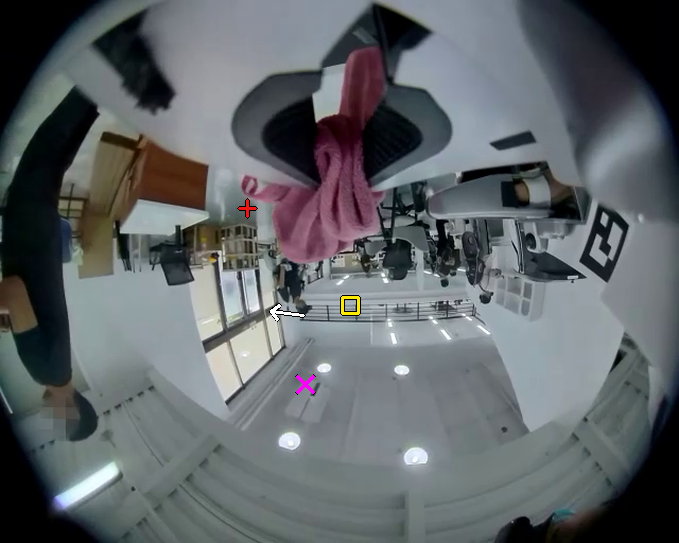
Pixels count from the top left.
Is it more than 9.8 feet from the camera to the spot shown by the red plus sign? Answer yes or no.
No

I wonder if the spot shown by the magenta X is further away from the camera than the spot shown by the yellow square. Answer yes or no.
No

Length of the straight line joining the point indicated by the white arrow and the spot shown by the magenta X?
9.4 feet

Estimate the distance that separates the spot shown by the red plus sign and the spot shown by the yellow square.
18.1 feet

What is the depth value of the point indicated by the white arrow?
18.0 feet

